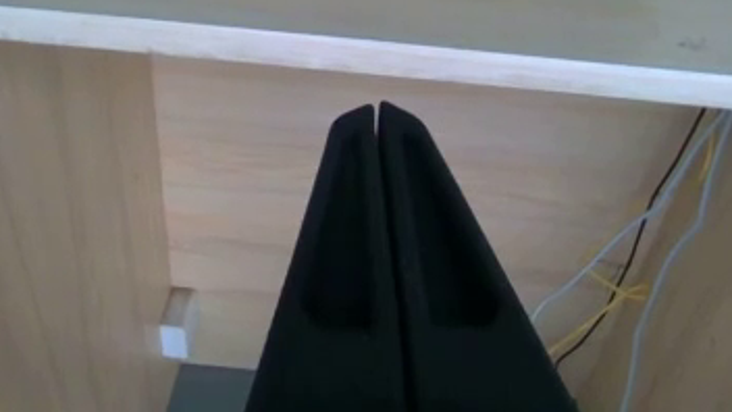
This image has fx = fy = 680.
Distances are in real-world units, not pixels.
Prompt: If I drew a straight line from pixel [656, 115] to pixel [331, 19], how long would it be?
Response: That's roughly 65.6cm.

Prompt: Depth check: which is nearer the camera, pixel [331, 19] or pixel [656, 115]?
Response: Going with pixel [331, 19].

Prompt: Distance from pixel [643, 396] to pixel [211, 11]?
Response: I get 92.1cm.

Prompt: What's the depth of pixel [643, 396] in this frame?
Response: 101.7cm, roughly.

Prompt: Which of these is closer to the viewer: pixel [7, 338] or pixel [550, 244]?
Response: I'd say pixel [7, 338].

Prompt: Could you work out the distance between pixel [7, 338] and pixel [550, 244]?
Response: I'd say 74.9cm.

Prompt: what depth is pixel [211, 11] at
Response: Somewhere near 31.8cm.

